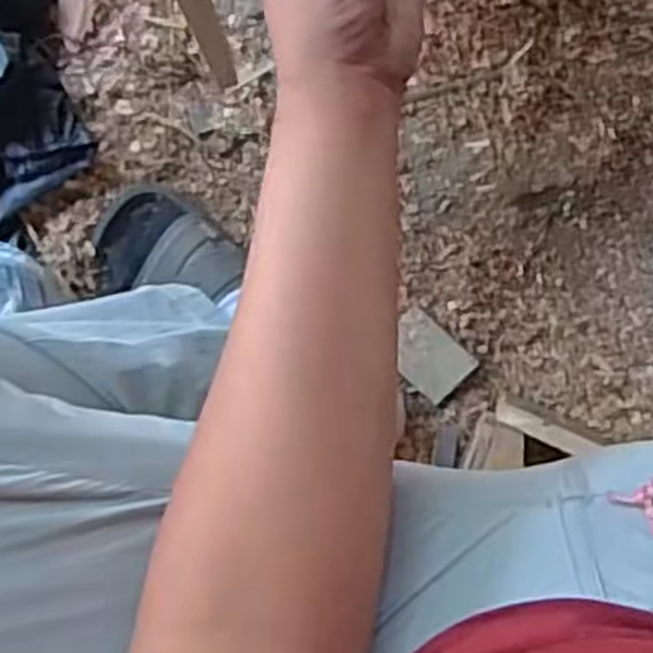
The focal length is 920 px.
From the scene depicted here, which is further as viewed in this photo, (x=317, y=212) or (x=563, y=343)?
(x=563, y=343)

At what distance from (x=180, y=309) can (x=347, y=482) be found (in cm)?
29.4

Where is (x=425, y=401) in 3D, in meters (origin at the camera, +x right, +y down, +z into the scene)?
(0.082, 0.058, 0.756)

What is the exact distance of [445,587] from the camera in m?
0.414

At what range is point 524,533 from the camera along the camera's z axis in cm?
42.2

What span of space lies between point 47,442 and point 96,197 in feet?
1.248

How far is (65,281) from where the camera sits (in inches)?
29.16

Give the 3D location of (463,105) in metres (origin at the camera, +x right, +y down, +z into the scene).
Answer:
(0.113, -0.182, 0.734)

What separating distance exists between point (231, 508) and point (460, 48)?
483 mm

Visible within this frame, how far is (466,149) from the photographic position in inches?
29.30

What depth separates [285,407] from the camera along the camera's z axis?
379 mm

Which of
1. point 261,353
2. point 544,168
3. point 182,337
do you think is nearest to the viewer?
point 261,353

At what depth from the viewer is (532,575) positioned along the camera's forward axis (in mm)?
406

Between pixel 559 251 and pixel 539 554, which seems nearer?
pixel 539 554

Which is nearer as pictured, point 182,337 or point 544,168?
point 182,337

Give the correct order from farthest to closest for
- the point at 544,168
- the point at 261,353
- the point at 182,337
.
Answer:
the point at 544,168, the point at 182,337, the point at 261,353

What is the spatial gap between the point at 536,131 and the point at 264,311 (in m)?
0.417

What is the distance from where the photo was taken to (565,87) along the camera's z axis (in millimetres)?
722

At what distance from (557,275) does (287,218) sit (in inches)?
15.78

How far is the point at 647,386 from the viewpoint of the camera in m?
0.730

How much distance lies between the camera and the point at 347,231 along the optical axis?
412mm

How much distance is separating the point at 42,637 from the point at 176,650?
78 millimetres

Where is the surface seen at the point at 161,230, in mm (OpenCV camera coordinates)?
(-127, -78, 731)
